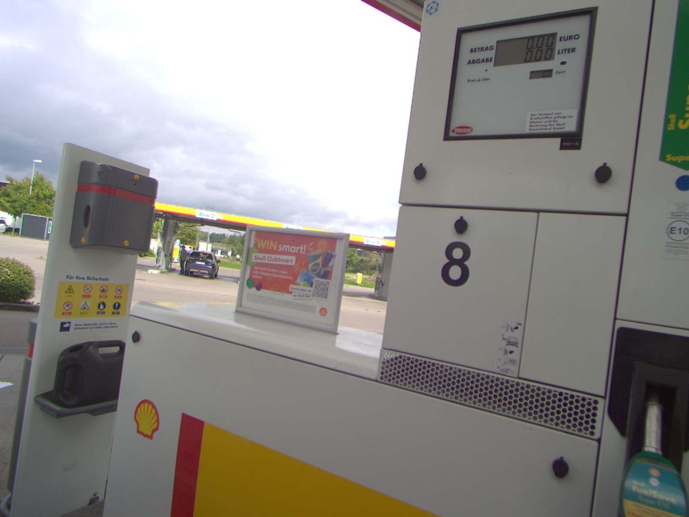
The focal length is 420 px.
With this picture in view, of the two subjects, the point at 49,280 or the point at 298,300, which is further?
the point at 298,300

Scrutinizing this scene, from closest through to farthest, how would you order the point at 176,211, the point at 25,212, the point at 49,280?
the point at 49,280, the point at 176,211, the point at 25,212

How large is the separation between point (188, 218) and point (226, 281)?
5450 millimetres

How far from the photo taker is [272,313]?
47.1ft

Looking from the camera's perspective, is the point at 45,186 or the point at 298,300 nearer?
the point at 298,300

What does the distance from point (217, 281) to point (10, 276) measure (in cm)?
1584

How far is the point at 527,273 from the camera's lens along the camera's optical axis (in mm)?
27537

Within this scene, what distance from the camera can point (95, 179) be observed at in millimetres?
1681

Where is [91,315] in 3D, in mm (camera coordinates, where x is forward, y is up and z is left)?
(8285, -1074, 4946)

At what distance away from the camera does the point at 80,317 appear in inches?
315

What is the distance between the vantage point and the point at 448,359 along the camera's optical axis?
9.25m

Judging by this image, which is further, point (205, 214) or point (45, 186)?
point (45, 186)

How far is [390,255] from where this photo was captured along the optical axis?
95.1 ft

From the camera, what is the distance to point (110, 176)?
195 cm

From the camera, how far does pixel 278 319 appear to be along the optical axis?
524 inches

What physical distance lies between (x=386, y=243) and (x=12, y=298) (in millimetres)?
20045

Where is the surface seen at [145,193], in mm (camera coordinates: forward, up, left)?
(2038, 296, 949)

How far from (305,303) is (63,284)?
29.8 ft

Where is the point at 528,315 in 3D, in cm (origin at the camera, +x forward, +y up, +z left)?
(2709, -354, -1179)

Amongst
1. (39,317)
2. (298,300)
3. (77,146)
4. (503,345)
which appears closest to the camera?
(77,146)

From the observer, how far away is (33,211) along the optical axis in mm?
48476

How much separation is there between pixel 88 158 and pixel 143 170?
0.88 ft

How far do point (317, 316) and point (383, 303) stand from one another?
33.0 ft
